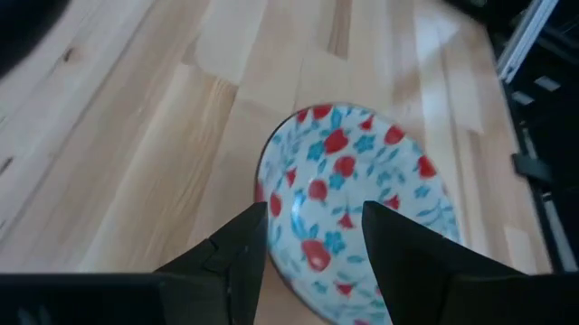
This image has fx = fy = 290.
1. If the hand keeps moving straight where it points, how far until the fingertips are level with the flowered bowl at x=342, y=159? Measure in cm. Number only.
8.8
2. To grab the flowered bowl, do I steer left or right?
right
